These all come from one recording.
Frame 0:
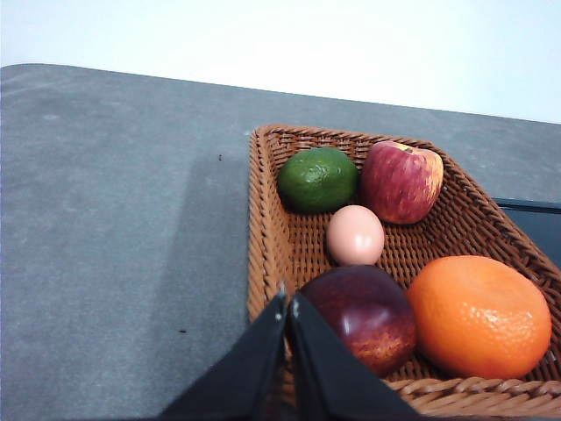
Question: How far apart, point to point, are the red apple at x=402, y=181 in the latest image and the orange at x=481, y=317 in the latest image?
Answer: 14.8 cm

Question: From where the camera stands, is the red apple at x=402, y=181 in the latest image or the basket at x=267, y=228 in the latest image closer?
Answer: the basket

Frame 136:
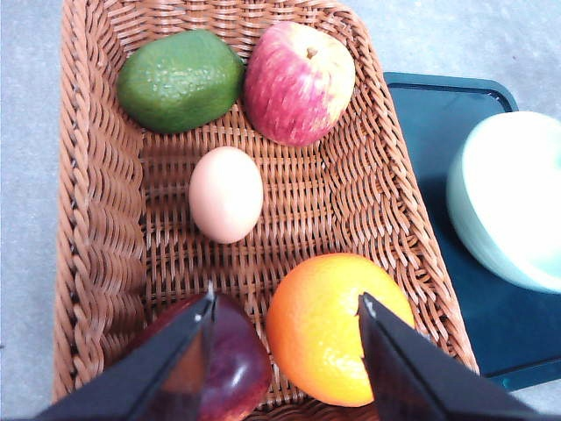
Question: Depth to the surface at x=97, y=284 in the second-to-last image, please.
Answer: 27.6 cm

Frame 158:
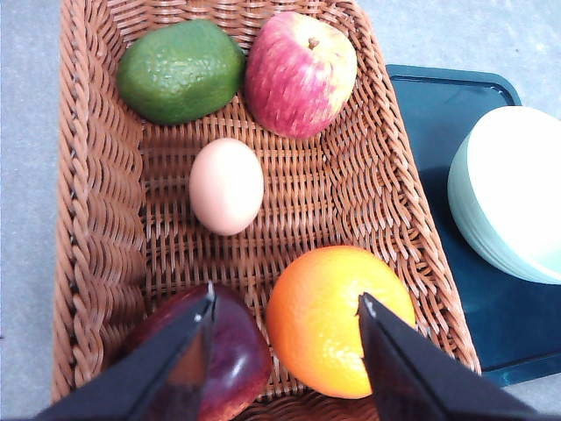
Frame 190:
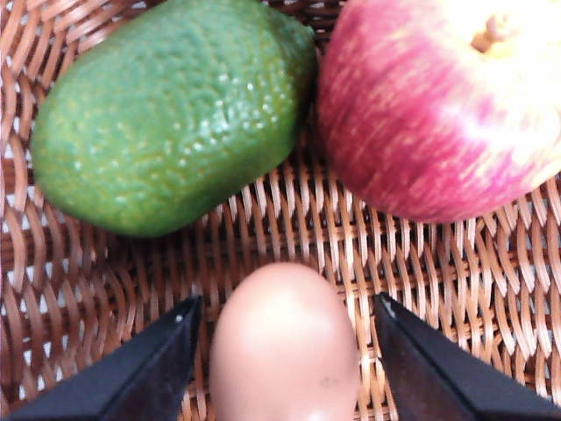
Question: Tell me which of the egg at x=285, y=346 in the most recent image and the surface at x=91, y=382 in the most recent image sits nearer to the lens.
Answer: the surface at x=91, y=382 in the most recent image

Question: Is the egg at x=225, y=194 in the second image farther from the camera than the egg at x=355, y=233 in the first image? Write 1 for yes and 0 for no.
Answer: 0

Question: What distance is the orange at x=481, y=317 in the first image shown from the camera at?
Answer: 20.7 cm

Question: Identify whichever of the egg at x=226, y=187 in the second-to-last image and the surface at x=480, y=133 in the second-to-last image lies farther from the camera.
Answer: the surface at x=480, y=133 in the second-to-last image

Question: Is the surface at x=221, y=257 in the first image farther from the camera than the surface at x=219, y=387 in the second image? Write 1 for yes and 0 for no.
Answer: 1

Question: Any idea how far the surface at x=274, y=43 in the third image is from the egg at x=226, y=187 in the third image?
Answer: 9.1 cm

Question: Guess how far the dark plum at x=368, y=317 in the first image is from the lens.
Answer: 19.4 cm

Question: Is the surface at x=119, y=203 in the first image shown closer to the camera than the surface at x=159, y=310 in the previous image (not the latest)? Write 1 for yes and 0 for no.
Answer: 0

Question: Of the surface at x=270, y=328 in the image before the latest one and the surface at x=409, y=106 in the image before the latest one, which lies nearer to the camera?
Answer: the surface at x=270, y=328 in the image before the latest one

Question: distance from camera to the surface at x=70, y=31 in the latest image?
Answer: 12.6 cm

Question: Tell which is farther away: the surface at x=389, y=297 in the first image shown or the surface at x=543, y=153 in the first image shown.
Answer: the surface at x=543, y=153 in the first image shown

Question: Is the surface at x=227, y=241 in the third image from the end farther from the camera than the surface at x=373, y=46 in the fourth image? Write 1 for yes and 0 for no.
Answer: 1

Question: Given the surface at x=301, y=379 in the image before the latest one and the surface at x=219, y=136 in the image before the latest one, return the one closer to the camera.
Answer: the surface at x=301, y=379 in the image before the latest one

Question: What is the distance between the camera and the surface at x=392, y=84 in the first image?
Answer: 72.6 cm

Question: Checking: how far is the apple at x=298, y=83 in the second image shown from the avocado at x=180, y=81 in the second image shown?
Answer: 6.8 cm

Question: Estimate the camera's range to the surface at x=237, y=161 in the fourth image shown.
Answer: 10.4 cm

